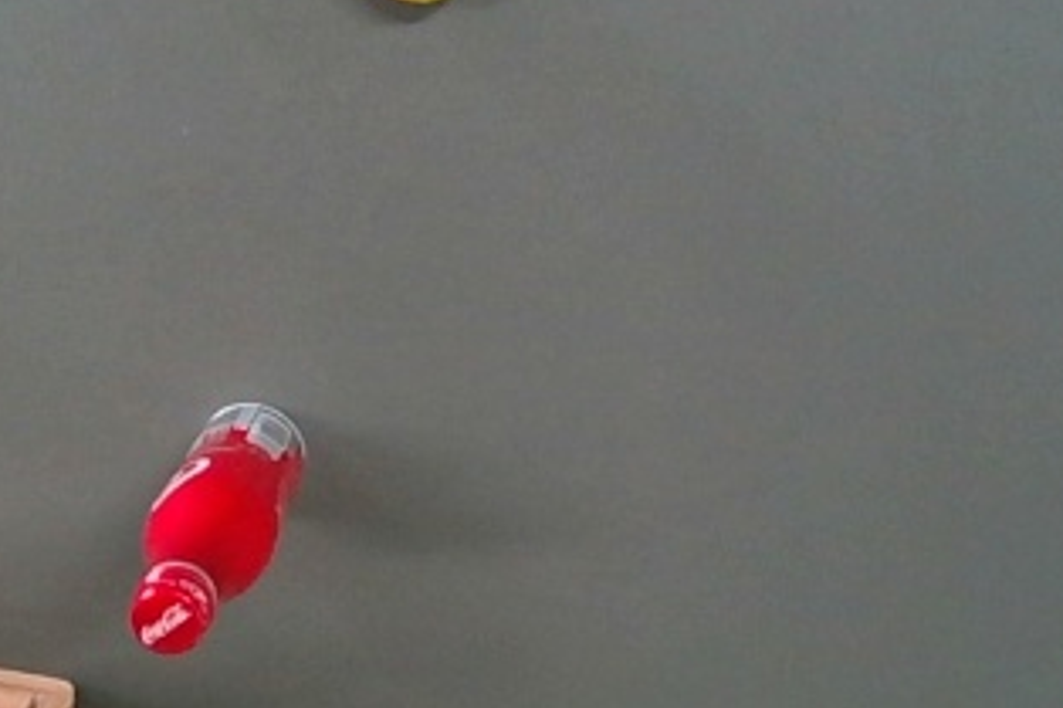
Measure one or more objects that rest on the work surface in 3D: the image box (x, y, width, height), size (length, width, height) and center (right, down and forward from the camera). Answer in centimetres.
red bottle: [132, 403, 173, 251]; [4.6, 3.8, 19.2]; [-12.3, 6.1, 52.6] cm

